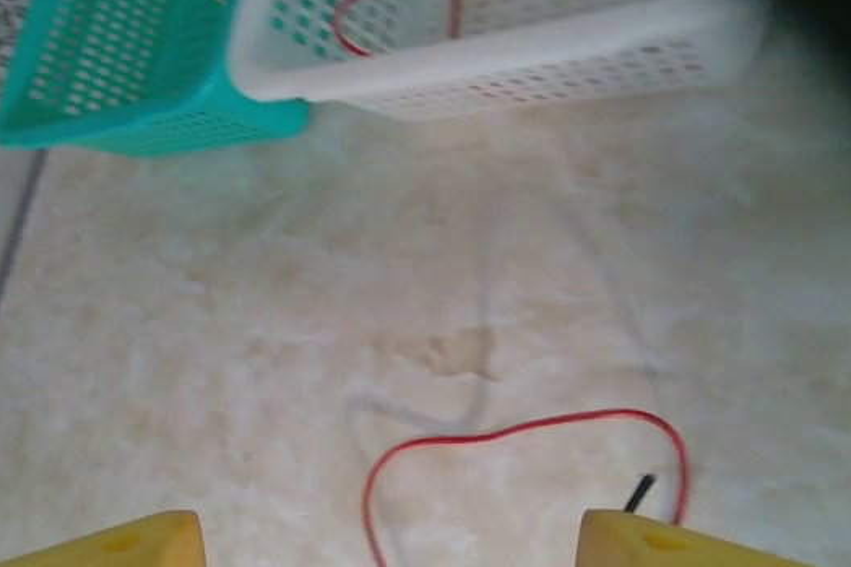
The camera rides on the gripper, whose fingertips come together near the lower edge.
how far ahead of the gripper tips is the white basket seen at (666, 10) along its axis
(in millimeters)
Around 149 mm forward.
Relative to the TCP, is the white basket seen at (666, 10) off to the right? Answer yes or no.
yes
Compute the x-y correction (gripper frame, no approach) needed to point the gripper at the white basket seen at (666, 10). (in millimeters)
It's 88 mm right and 68 mm up in the gripper's frame.
